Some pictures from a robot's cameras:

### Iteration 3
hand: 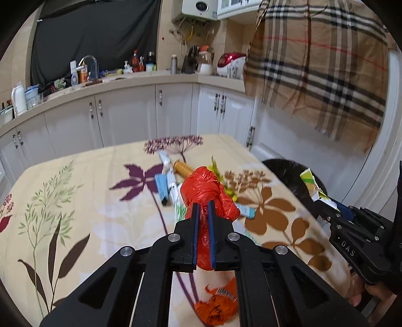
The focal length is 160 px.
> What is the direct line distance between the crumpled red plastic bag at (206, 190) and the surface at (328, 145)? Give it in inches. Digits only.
22
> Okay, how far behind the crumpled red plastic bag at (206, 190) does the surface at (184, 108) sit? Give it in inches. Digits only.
40
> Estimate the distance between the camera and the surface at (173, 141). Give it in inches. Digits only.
17
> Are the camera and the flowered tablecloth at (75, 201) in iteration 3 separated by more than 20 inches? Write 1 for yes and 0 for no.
0
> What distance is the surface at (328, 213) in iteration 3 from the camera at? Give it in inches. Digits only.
5

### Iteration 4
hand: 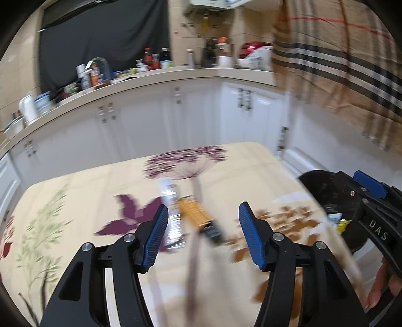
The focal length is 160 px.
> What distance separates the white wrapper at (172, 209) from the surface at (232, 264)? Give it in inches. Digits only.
4
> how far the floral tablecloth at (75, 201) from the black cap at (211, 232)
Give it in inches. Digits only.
11
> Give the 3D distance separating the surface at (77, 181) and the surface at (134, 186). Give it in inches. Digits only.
7
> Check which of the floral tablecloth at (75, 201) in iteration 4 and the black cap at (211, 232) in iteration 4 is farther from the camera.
floral tablecloth
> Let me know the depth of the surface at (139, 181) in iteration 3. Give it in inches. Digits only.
11
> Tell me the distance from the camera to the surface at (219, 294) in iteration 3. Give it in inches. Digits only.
4
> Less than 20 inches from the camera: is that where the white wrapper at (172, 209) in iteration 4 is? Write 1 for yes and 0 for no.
1
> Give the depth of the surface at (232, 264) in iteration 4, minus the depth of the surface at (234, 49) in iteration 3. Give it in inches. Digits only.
-40
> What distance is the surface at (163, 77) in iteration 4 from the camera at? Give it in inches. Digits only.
31
